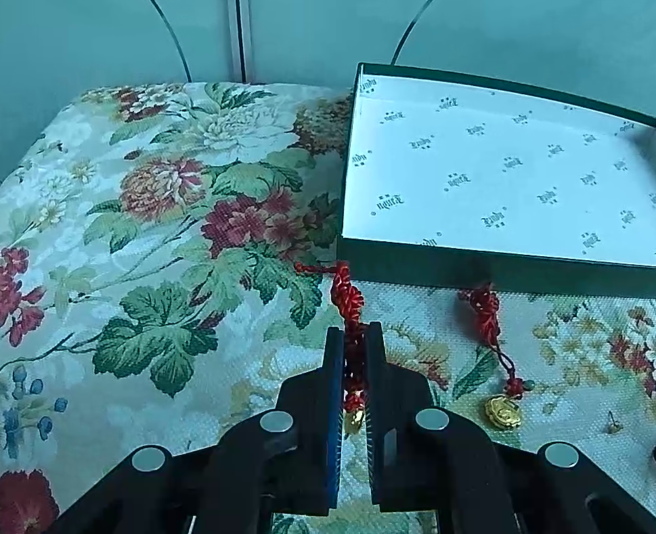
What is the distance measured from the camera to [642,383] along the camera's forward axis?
0.622 feet

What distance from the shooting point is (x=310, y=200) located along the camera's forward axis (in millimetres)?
276

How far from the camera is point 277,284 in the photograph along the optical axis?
235 mm

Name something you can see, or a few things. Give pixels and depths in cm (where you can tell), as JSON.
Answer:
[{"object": "floral cushion", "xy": [112, 257], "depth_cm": 24.5}, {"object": "red knotted cord charm", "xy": [347, 299]}, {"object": "open green box", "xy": [540, 270], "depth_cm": 21.0}]

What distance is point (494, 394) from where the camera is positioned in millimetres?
195

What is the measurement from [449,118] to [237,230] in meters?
0.214

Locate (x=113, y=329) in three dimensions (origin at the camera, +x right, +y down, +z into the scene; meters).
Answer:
(-0.123, 0.037, 0.215)

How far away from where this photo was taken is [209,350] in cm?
21.0

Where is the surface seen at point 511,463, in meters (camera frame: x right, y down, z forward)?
(0.032, 0.036, 0.064)

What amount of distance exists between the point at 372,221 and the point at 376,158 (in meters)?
0.065

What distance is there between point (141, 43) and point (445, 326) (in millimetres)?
430

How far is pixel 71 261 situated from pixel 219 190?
0.386ft

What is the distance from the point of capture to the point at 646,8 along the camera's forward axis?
27.4 cm

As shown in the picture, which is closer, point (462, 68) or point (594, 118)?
point (594, 118)

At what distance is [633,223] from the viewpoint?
269 mm

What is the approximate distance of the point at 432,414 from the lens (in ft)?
0.240

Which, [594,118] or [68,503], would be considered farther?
[594,118]

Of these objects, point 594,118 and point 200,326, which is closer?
point 200,326
